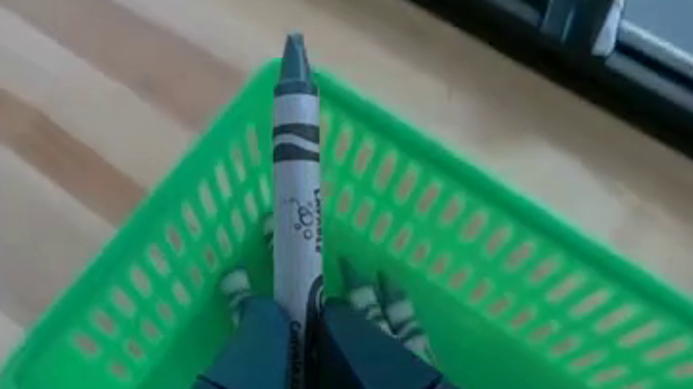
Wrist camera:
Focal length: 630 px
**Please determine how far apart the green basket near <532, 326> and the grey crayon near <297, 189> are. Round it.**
The green basket near <532, 326> and the grey crayon near <297, 189> are 5 in apart.

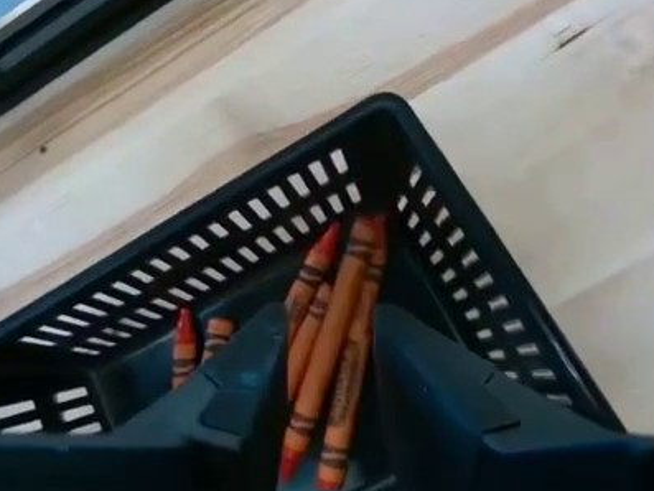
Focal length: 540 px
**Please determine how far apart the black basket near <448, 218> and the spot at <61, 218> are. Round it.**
The black basket near <448, 218> and the spot at <61, 218> are 6 in apart.

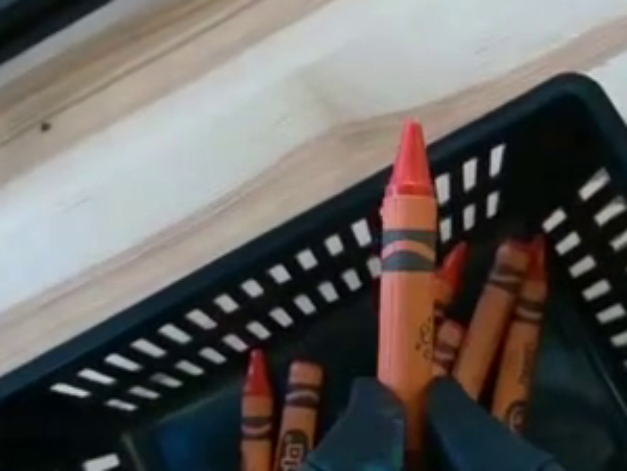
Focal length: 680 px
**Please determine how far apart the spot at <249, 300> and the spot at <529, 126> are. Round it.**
The spot at <249, 300> and the spot at <529, 126> are 3 in apart.

